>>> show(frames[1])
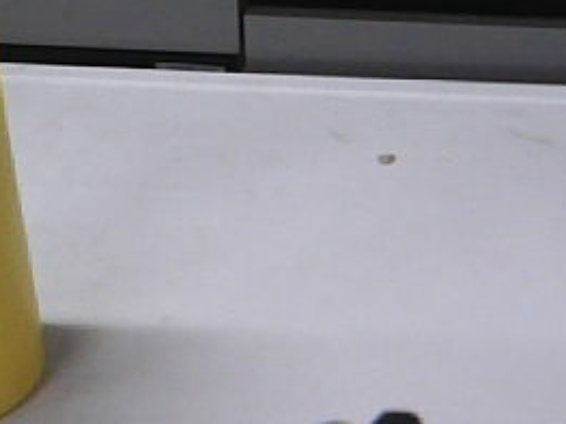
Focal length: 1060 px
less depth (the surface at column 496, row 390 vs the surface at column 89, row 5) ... The surface at column 496, row 390
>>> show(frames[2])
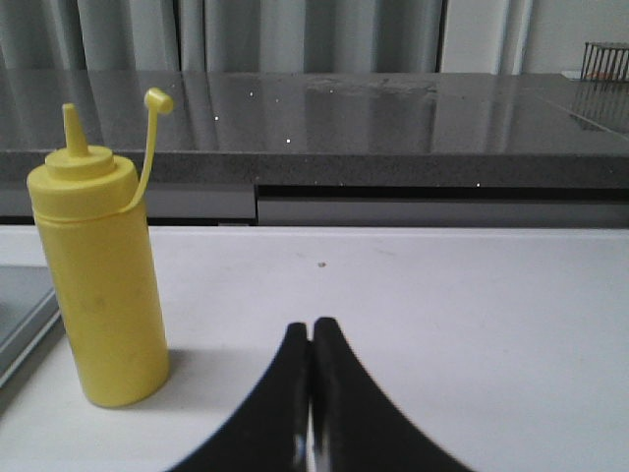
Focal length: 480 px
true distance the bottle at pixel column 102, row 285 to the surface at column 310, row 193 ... 335 mm
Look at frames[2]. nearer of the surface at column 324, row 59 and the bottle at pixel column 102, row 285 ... The bottle at pixel column 102, row 285
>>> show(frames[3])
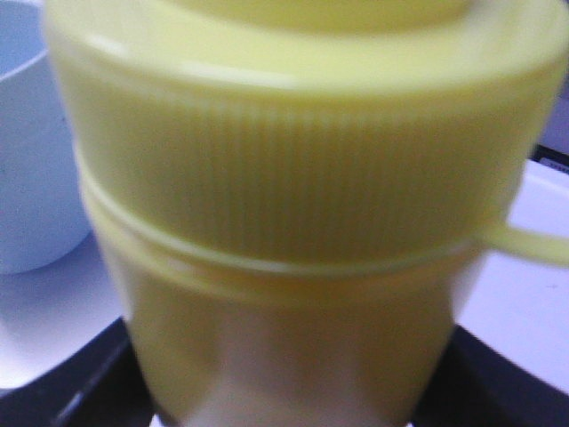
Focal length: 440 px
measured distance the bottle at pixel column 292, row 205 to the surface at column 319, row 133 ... 12 mm
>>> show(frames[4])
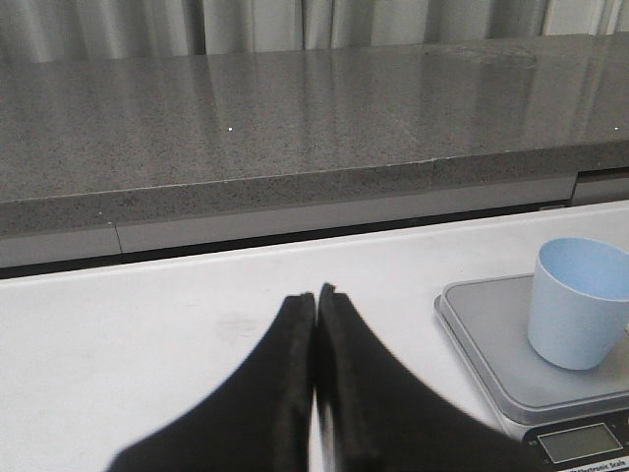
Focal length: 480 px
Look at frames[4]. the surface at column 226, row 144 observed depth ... 619 mm
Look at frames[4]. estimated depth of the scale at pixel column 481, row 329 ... 415 mm
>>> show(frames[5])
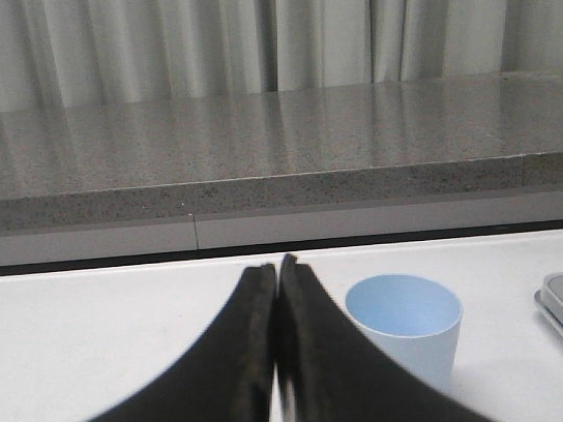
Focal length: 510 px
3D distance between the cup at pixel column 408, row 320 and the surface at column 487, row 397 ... 73 mm
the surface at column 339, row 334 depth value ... 87 mm
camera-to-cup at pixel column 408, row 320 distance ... 378 mm
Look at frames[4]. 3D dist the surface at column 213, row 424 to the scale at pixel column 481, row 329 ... 389 mm
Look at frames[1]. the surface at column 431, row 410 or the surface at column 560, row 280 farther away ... The surface at column 560, row 280
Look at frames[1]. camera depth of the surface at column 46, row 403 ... 361 mm
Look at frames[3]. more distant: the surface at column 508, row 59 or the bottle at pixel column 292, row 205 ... The surface at column 508, row 59
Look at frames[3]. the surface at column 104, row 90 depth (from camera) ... 90 mm
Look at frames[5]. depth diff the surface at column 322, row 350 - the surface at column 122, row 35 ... -979 mm
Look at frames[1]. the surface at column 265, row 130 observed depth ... 526 mm
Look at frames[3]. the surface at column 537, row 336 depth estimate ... 201 mm
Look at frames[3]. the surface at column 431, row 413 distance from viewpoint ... 65 mm
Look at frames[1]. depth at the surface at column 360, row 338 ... 387 mm
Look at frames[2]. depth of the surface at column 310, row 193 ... 598 mm
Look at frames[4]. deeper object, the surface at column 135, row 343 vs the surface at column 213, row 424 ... The surface at column 135, row 343
